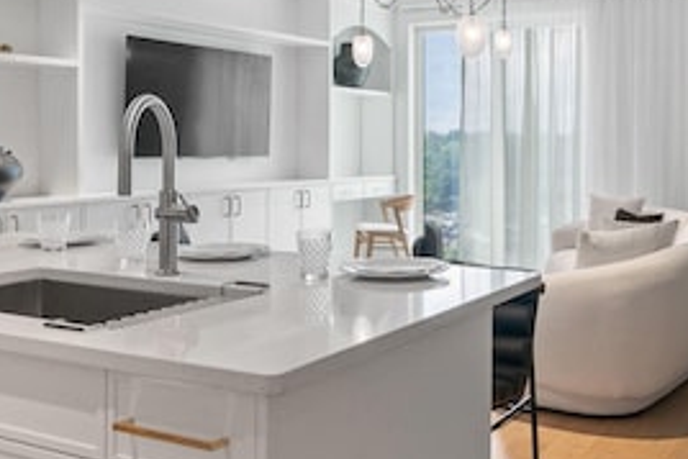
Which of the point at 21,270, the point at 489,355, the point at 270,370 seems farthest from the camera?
the point at 21,270

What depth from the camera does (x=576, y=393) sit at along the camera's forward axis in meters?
3.79

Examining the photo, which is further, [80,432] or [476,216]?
[476,216]

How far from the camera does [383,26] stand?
785 cm

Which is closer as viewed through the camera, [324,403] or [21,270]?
[324,403]

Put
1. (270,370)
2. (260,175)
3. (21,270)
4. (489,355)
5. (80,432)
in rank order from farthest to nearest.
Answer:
(260,175), (21,270), (489,355), (80,432), (270,370)

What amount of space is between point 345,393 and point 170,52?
16.2 ft

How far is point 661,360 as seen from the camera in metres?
3.72

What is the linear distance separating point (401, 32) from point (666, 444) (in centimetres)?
525

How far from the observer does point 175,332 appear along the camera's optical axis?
1574mm

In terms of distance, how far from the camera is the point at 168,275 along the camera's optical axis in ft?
7.14

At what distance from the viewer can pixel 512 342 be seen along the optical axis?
270 centimetres

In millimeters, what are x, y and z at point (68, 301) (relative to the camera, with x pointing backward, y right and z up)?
(-2363, -691, -173)

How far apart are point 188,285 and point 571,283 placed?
7.01 ft

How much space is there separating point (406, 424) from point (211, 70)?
16.7 feet

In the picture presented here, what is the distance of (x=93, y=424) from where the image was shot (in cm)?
154

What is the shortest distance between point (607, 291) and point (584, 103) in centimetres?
360

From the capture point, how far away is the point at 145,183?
6284 mm

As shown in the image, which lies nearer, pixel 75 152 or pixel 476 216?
pixel 75 152

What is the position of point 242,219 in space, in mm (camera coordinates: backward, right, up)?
(-6290, -690, 92)

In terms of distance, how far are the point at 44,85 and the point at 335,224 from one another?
2899mm

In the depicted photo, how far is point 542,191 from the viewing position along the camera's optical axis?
23.5 feet

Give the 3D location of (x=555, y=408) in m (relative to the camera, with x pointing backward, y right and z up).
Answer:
(-3.94, 0.98, -0.82)
